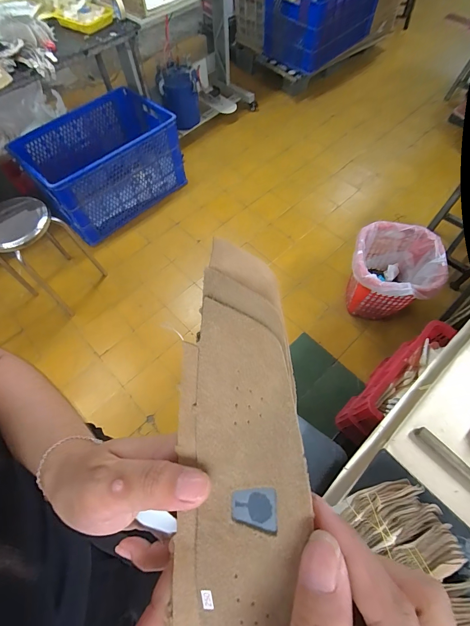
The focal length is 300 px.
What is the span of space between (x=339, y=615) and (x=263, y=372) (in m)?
0.089

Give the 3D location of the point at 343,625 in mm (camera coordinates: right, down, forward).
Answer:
(36, 105, 101)

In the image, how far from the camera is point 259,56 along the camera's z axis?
2.226 m

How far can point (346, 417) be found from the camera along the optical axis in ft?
3.518

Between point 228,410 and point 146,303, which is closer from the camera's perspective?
point 228,410

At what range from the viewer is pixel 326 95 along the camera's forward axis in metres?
2.291

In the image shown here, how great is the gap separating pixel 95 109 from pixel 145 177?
0.435 m

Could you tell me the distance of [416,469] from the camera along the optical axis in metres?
0.546

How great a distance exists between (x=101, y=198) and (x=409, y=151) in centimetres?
193.8

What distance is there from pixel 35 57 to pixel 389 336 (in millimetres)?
1934

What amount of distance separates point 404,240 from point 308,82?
1810 mm

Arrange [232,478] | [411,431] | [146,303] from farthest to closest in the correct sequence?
[146,303]
[411,431]
[232,478]

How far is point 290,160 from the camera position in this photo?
6.342 ft

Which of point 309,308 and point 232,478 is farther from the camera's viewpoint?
point 309,308

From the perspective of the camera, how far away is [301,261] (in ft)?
5.455

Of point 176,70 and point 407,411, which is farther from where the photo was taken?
point 176,70

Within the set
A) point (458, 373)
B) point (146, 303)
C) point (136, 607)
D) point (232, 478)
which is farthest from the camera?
point (146, 303)

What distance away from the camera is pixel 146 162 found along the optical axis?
1644mm

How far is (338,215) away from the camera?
1.790 meters

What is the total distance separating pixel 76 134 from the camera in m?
1.707

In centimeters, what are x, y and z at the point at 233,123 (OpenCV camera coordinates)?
(-1.1, -136.3, 216.2)

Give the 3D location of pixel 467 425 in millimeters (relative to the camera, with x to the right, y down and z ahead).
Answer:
(455, 221, 589)

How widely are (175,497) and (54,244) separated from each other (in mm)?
1879
